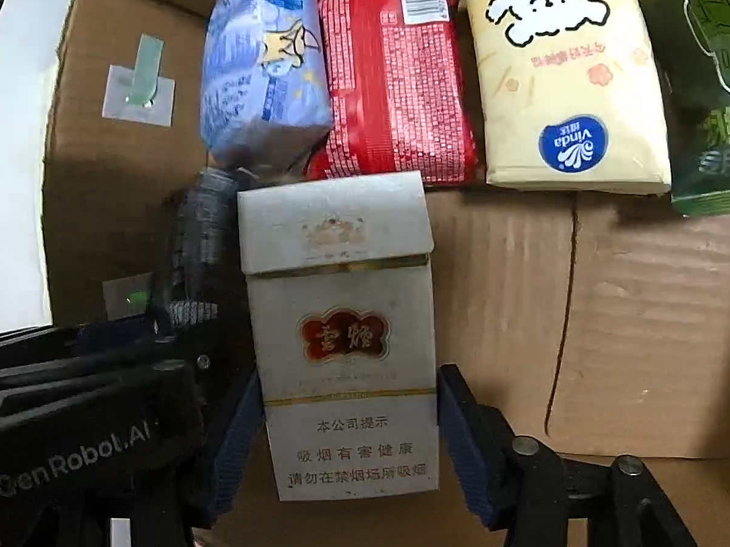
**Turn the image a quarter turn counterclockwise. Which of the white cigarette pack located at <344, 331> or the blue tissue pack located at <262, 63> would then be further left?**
the blue tissue pack

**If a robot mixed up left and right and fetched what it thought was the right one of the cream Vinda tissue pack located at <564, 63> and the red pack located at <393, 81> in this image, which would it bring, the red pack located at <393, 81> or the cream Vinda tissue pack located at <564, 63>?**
the red pack

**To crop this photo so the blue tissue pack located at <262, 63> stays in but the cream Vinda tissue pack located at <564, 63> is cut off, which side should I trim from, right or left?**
right

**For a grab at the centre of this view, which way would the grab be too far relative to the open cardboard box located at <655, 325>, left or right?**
left

